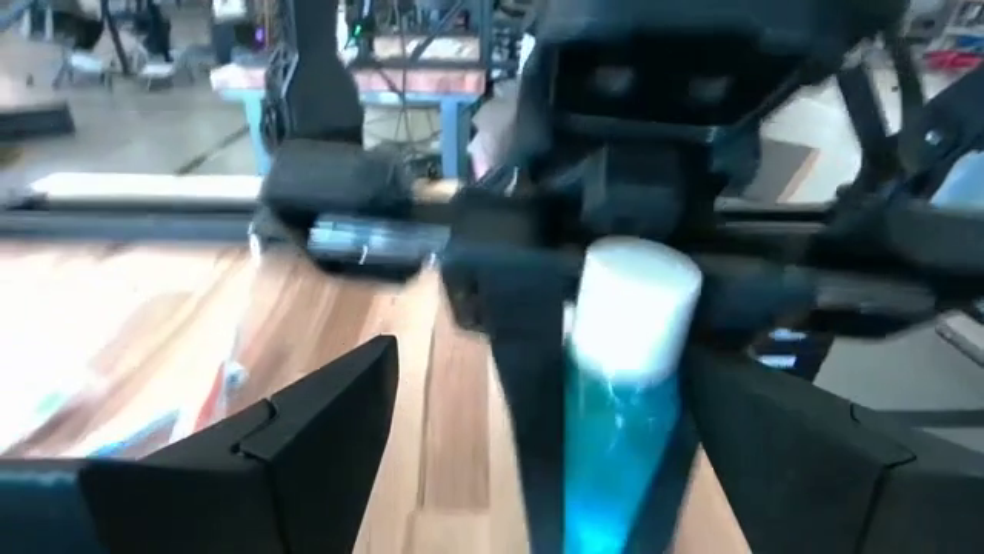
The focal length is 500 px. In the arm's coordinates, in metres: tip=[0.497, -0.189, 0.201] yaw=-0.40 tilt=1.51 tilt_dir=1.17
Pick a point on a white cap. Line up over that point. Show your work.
White cap: at (635, 313)
Spot straight below the gripper: (541, 368)
Gap right in the picture ~ 0.016 m
Gap up in the picture ~ -0.007 m (as if seen from straight overhead; perspective puts the point's pixel above the landing spot)
Picture right, in the arm's axes = (cos(yaw), sin(yaw)) = (cos(-0.40), sin(-0.40)) = (0.921, -0.389)
Picture up, in the arm's axes = (-sin(yaw), cos(yaw)) = (0.389, 0.921)
Move = gap right * picture right + gap up * picture up = 0.016 * (0.921, -0.389) + (-0.007) * (0.389, 0.921) = (0.012, -0.013) m
Target = tip + move = (0.497, -0.189) + (0.012, -0.013) = (0.509, -0.202) m
Length of the move = sqrt(0.012**2 + (-0.013)**2) = 0.018 m
Lined up before moving (within 0.02 m)? 0.018 < 0.02, so yes
